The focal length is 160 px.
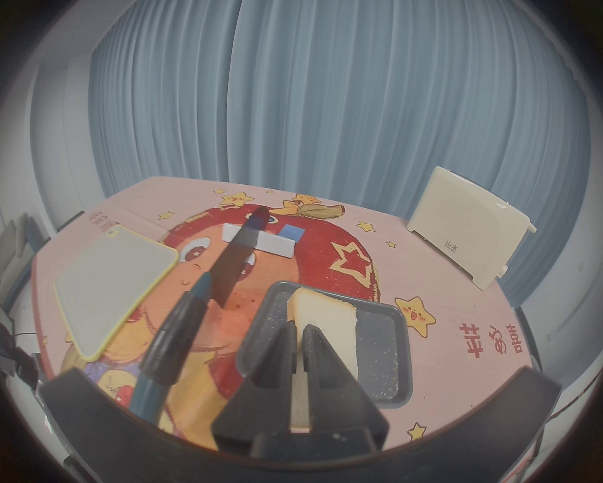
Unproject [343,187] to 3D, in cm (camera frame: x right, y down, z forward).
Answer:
(22.9, -29.8, 85.7)

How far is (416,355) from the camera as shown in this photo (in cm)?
12.8

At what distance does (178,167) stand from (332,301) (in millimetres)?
1562

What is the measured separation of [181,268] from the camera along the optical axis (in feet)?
0.629

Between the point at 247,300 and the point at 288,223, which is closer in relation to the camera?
the point at 247,300

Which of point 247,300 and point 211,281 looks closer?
point 211,281

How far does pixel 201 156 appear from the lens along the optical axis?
0.937 metres

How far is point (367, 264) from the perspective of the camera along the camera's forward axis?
0.777 feet

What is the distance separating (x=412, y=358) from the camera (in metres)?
0.127

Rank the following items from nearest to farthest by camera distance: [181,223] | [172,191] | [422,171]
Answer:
[181,223] < [172,191] < [422,171]

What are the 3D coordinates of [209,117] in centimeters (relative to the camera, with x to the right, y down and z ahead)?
(-56.3, -75.7, 76.4)

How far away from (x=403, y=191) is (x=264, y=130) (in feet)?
2.702

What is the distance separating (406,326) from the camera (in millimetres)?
145

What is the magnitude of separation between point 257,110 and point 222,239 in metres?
0.861

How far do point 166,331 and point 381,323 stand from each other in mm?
188

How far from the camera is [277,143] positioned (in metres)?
0.831

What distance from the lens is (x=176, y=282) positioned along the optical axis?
0.172m

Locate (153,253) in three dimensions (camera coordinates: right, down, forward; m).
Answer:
(-0.229, 0.018, 0.199)

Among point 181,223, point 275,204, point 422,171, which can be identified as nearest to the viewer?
point 181,223

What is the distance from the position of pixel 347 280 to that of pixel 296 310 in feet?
0.445

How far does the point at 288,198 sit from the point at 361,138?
23.04 inches

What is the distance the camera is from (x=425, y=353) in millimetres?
129

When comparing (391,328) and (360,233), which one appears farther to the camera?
(360,233)
